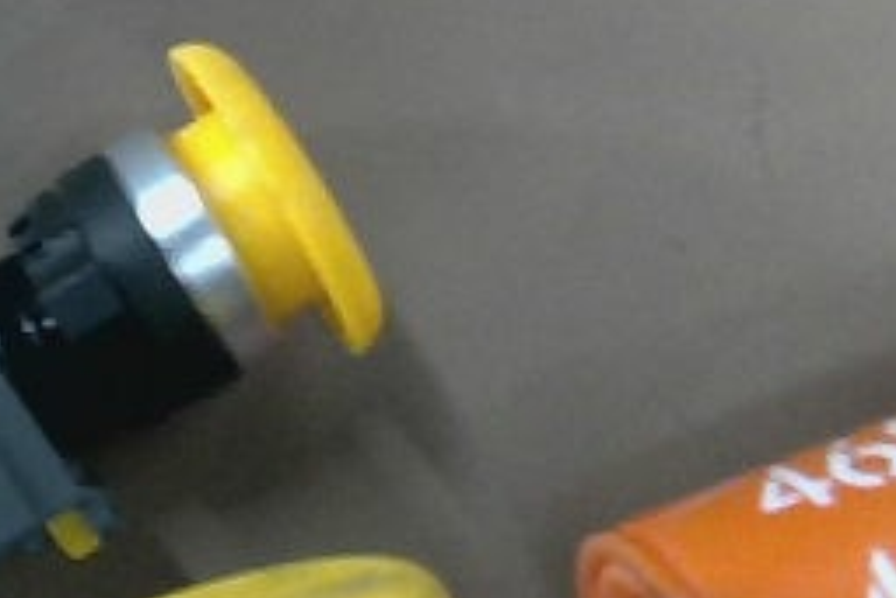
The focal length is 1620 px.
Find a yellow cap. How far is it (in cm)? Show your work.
Position in the image: (267, 197)
Endpoints: (182, 48), (353, 352)
Span in pixels = √((353 - 182)² + (352 - 48)²) = 349 px
Physical span ≈ 3.7 cm
Distance = focal length × physical span / span in pixels = 1620 × 3.7 / 349 = 17.2 cm
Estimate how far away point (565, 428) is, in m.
0.20
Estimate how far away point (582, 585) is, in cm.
19.1
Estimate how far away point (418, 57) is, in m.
0.20
